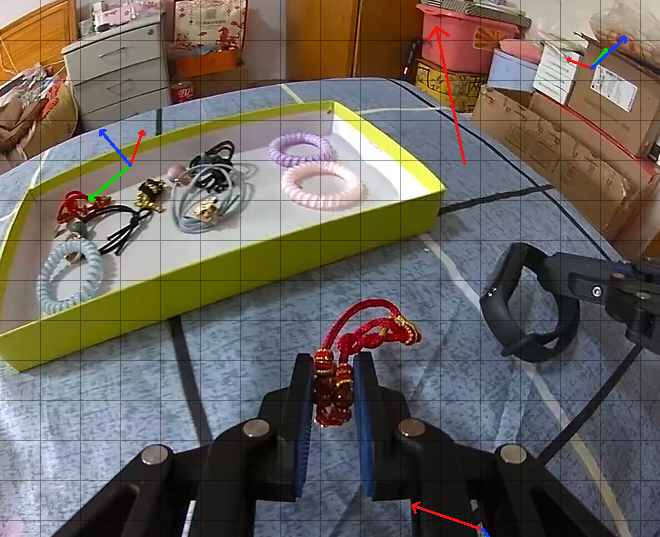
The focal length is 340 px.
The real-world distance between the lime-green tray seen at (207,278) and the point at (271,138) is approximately 0.167 meters.
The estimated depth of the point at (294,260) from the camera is 0.166 meters.
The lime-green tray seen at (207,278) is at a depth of 0.147 meters.
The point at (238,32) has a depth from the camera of 1.231 meters.
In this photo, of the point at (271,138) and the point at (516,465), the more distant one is the point at (271,138).
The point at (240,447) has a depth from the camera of 0.067 meters.
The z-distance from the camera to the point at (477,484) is 0.061 meters.
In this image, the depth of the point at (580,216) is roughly 0.245 meters.
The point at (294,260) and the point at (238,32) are 1.581 meters apart.
